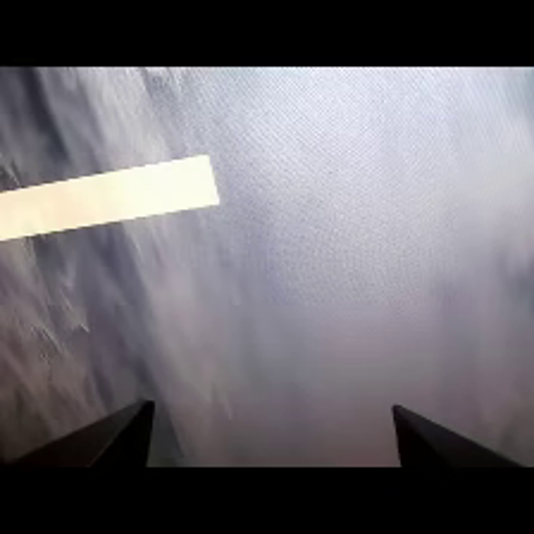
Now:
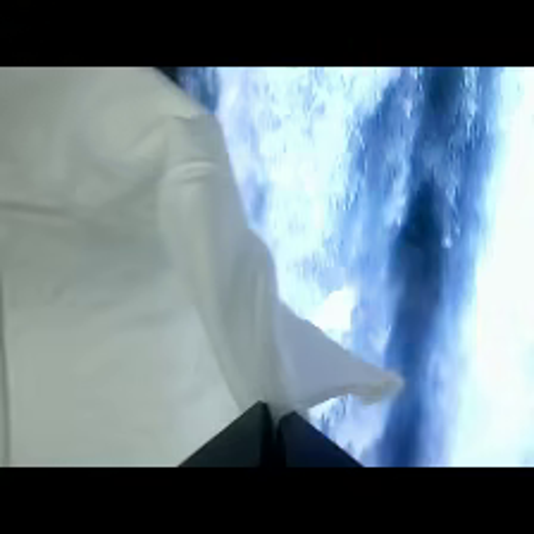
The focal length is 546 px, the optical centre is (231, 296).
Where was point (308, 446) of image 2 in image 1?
on the gripper
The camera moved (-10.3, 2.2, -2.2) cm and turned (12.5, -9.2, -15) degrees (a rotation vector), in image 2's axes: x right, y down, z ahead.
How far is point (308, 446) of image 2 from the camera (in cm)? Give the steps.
Same point in image 1: it moves with the camera, so can't triangulate
Estimated depth ≈ 14.8 cm
